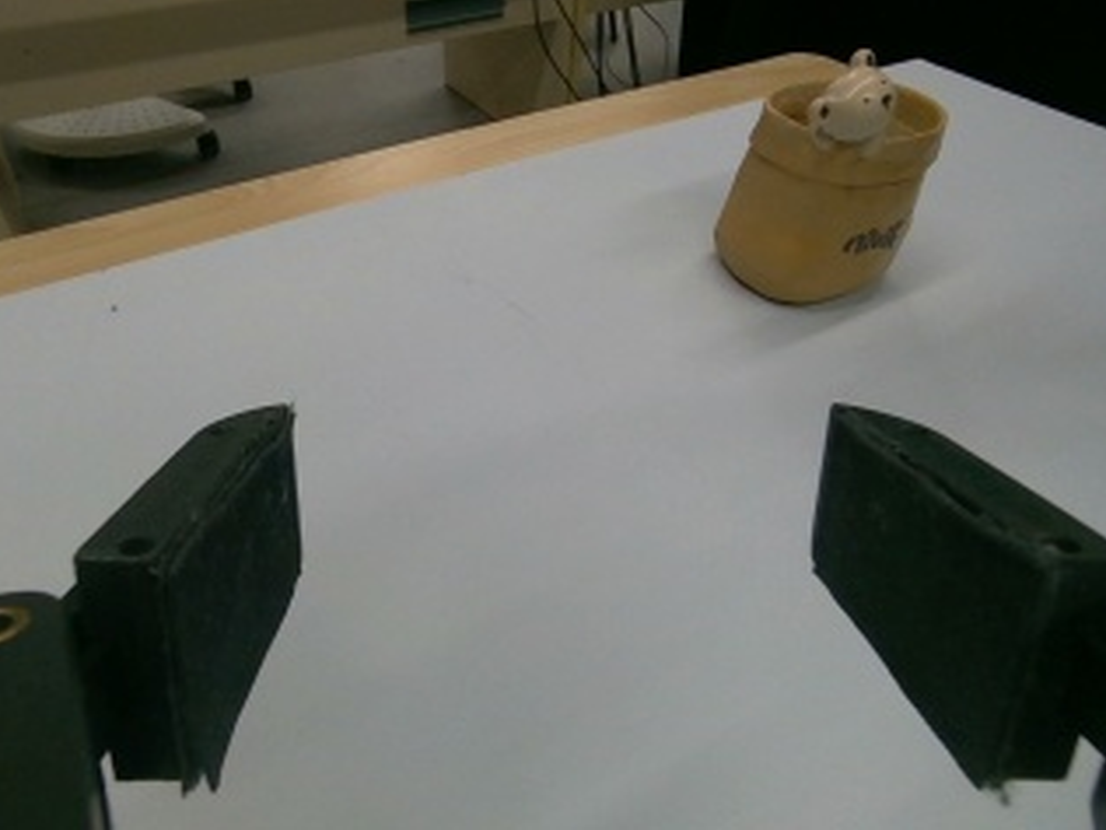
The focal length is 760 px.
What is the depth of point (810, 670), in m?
0.219
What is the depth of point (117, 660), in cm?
6.7
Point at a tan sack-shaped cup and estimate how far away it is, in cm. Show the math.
Pixel: (820, 197)
Edge pixels: (783, 300), (873, 72)
Size in pixels = sqrt((873 - 783)^2 + (300 - 72)^2) = 245 px
Physical size: about 9.7 cm
Depth = focal length * physical size / size in pixels = 760 * 9.7 / 245 = 30.1 cm
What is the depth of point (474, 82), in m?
2.007
